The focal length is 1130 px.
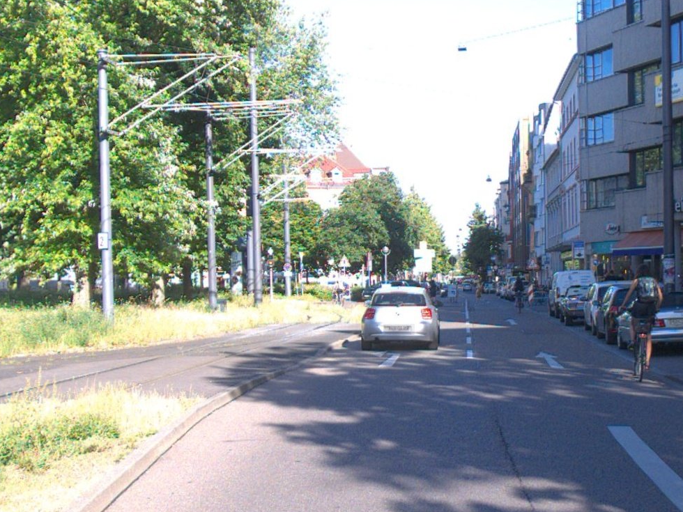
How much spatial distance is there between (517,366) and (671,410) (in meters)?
6.83

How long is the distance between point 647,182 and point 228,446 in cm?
3872

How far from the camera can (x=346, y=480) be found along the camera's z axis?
8.80 m

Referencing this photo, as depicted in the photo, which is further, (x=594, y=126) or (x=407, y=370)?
(x=594, y=126)

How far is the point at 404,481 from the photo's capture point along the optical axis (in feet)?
29.0

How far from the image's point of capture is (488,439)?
11026mm

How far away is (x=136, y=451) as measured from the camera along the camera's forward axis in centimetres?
965

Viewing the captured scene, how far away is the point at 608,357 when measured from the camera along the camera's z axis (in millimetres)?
22781

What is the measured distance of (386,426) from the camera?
1207 cm

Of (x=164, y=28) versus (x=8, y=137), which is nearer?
(x=8, y=137)

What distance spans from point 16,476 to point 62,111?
977 inches

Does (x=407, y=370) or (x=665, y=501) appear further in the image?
(x=407, y=370)

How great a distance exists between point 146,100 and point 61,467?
23.5 metres

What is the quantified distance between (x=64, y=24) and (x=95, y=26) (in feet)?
4.67

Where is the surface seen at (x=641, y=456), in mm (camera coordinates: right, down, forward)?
(2674, 1705, 9888)

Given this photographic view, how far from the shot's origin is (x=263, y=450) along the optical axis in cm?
1035

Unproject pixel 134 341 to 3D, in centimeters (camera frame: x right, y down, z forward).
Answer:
(-510, 202, 2794)

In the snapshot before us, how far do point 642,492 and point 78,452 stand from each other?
4669mm

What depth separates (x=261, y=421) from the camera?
12.6m

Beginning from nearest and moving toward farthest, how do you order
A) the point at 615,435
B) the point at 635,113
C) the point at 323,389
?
the point at 615,435, the point at 323,389, the point at 635,113

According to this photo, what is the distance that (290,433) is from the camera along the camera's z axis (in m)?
11.6

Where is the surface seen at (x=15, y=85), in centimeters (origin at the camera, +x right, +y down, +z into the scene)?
(-889, -444, 3131)

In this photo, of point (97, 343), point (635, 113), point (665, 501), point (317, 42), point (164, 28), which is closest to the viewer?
point (665, 501)
